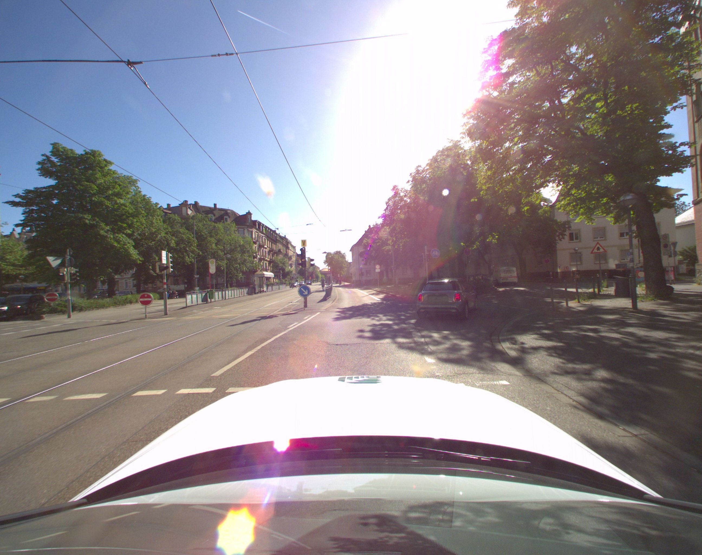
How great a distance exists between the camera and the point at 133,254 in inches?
889

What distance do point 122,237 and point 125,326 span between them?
16503 mm

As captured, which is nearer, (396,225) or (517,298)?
(517,298)

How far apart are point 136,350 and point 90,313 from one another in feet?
57.4

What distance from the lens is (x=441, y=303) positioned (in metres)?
8.71

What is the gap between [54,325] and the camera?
40.2 ft

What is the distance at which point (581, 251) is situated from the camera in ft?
115

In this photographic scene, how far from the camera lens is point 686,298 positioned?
10019mm

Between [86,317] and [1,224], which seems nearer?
[86,317]

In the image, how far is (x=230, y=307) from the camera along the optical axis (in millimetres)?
17083

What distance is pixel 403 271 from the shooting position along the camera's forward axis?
65877 millimetres

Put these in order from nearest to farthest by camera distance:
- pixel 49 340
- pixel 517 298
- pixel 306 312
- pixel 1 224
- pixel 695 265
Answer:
pixel 49 340, pixel 306 312, pixel 517 298, pixel 695 265, pixel 1 224

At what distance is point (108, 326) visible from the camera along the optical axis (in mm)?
10576

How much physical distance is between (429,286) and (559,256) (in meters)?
35.7

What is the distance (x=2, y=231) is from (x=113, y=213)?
17278 millimetres

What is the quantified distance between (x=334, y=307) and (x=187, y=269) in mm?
34475

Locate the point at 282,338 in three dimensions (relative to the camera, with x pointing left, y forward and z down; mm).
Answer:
(1918, 6894, 1624)

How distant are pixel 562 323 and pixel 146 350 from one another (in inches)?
423

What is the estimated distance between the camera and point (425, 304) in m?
8.95

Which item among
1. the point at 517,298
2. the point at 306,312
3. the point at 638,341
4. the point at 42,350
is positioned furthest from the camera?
the point at 517,298

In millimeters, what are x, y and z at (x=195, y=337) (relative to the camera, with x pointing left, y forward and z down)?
(4603, 7514, 1747)

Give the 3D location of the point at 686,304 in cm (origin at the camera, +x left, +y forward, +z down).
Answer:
(-1091, 867, 94)

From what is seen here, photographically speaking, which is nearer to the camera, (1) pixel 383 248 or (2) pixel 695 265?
(2) pixel 695 265
